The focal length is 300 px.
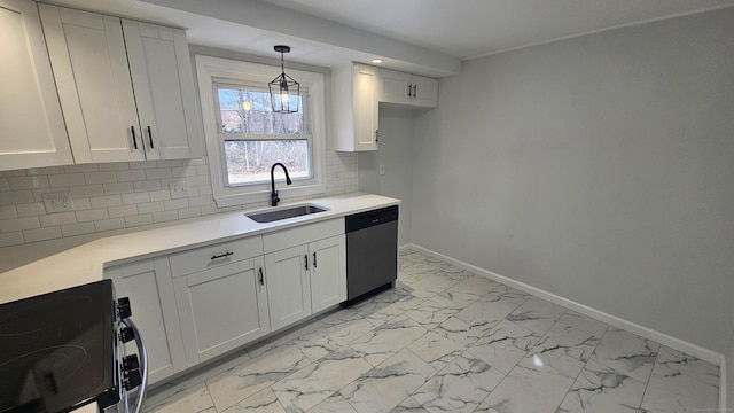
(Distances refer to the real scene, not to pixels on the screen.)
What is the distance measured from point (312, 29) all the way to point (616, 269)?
117 inches

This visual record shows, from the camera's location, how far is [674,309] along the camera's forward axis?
86.0 inches

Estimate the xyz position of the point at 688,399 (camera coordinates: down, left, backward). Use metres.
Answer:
(1.15, -1.91, -1.77)

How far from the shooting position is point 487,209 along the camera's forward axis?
126 inches

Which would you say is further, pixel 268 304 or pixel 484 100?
pixel 484 100

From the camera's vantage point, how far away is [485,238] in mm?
3271

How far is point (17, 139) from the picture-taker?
1.42m

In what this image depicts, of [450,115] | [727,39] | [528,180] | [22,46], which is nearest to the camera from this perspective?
[22,46]

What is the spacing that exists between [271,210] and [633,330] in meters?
3.11

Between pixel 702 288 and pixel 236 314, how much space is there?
3.21 meters

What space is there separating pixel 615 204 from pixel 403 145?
2.20 metres

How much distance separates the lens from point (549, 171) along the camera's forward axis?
8.77 feet

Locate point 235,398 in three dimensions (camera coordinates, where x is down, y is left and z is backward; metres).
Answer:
(1.16, 0.79, -1.80)

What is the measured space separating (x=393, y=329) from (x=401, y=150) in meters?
2.19

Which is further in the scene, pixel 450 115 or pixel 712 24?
pixel 450 115

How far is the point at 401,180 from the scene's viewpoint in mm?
3873

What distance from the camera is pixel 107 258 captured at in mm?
1534

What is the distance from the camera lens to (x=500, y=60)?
9.34 ft

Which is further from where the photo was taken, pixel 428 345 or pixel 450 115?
pixel 450 115

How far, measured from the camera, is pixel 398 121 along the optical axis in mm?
3641

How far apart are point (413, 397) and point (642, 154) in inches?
92.4

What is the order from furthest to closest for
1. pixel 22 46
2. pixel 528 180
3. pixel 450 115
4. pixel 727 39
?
pixel 450 115, pixel 528 180, pixel 727 39, pixel 22 46

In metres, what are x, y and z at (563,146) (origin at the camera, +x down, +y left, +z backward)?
(-0.52, -1.69, -2.56)
